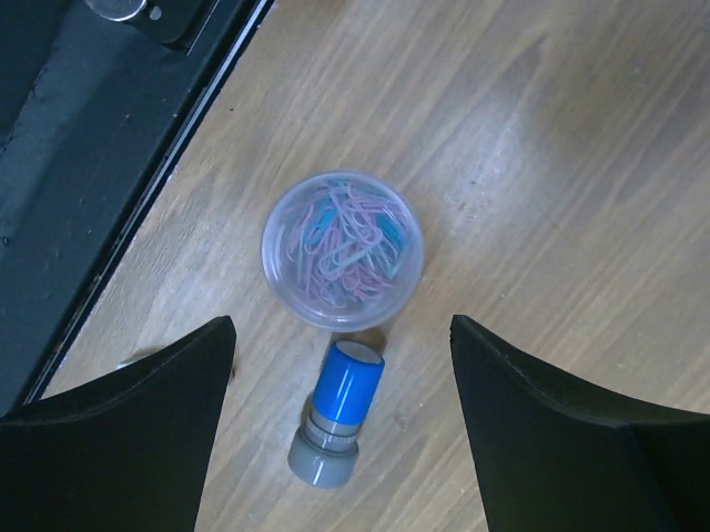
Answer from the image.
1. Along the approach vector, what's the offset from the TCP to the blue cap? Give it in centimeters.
roughly 1.0cm
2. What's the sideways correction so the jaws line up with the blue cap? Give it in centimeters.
right by 0.4cm
